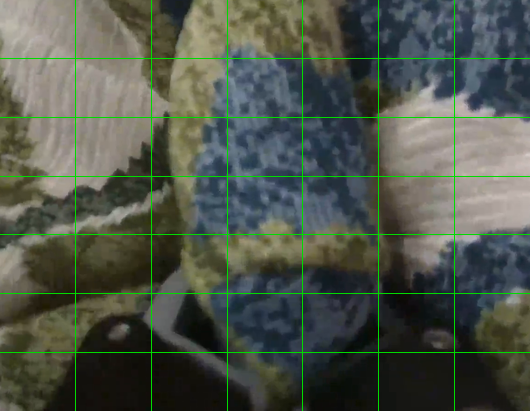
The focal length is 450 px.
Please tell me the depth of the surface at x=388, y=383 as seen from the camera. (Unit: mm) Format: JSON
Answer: {"value_mm": 72}
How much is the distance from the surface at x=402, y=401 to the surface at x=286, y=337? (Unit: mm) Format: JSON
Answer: {"value_mm": 20}
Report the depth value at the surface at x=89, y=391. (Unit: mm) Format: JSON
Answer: {"value_mm": 70}
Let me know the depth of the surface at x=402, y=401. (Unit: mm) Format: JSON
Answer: {"value_mm": 68}
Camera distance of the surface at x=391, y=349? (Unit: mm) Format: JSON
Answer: {"value_mm": 79}
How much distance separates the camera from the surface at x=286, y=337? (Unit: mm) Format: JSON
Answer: {"value_mm": 77}
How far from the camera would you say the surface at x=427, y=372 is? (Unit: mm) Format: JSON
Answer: {"value_mm": 73}
